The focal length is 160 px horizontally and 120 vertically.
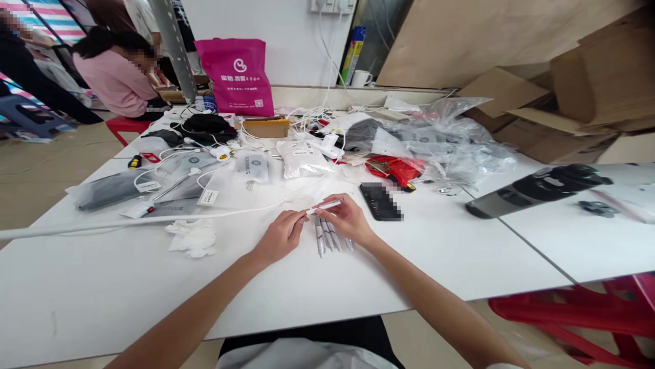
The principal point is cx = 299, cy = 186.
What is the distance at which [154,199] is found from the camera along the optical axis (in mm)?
417

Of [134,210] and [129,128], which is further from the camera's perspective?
[129,128]

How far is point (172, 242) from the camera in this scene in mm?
356

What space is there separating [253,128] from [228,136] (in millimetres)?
112

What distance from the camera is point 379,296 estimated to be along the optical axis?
0.988 ft

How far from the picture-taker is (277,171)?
548 millimetres

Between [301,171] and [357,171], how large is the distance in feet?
0.697

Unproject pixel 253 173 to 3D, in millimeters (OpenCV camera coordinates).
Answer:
(-146, -53, 506)

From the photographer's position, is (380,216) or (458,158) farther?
(458,158)

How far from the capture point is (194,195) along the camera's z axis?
43.2cm

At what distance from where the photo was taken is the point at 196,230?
37.0cm

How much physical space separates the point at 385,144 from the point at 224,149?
0.580 metres

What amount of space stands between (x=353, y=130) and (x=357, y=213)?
49.8 cm

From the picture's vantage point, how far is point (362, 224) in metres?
0.326

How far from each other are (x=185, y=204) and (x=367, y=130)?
0.666m

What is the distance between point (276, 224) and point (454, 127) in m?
0.825

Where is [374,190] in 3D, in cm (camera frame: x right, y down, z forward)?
(23.4, 1.6, 50.7)

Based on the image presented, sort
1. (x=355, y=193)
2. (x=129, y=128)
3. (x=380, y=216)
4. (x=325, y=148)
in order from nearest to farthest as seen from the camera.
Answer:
(x=380, y=216) < (x=355, y=193) < (x=325, y=148) < (x=129, y=128)

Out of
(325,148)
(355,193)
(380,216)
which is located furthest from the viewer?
(325,148)

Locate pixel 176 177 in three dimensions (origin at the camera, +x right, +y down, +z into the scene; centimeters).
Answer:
(-38.1, -3.6, 49.4)

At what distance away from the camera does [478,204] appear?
0.523 metres

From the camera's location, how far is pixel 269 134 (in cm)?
70.4
